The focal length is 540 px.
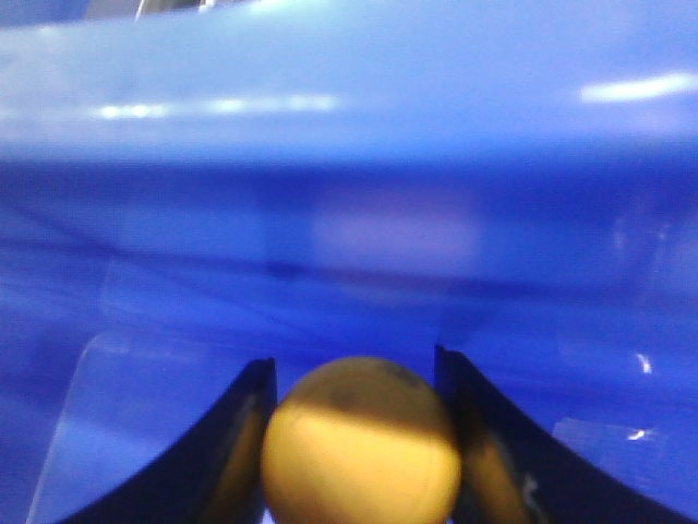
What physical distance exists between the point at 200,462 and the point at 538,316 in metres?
0.071

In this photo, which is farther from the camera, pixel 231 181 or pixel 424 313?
pixel 424 313

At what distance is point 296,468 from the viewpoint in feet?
0.303

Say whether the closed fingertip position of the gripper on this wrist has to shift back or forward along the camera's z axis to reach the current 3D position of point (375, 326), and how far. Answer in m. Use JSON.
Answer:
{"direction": "forward", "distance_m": 0.027}

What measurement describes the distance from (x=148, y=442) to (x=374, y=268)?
6.54 inches

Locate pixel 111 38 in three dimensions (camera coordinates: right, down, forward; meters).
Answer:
(-0.033, -0.029, 0.076)

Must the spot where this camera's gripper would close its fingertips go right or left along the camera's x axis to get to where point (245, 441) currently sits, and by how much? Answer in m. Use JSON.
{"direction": "left", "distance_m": 0.019}

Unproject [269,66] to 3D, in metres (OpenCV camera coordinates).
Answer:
(-0.009, -0.022, 0.064)

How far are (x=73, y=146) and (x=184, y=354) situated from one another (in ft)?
0.552

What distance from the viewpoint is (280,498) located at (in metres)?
0.092

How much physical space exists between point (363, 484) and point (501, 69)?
0.069 m

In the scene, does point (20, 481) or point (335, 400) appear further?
point (20, 481)

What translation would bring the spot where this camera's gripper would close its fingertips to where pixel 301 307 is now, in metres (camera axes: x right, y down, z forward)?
(-0.014, -0.017, 0.020)

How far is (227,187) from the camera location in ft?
0.238

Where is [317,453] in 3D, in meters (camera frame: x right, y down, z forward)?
(-0.005, 0.035, 0.093)

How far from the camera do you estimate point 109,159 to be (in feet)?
0.230

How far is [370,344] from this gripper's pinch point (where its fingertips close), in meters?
0.052

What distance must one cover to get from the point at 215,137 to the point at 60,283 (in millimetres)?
111

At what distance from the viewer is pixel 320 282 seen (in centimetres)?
11.1

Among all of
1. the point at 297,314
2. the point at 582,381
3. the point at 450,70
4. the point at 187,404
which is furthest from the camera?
the point at 187,404

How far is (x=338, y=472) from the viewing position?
91 millimetres

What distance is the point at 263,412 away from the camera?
0.098 metres

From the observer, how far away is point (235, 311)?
0.152 m

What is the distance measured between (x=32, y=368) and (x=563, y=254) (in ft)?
0.722

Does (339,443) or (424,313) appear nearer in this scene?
(339,443)

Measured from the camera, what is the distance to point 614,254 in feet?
0.239

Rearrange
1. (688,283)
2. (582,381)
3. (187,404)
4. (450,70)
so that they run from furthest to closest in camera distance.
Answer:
1. (187,404)
2. (582,381)
3. (688,283)
4. (450,70)
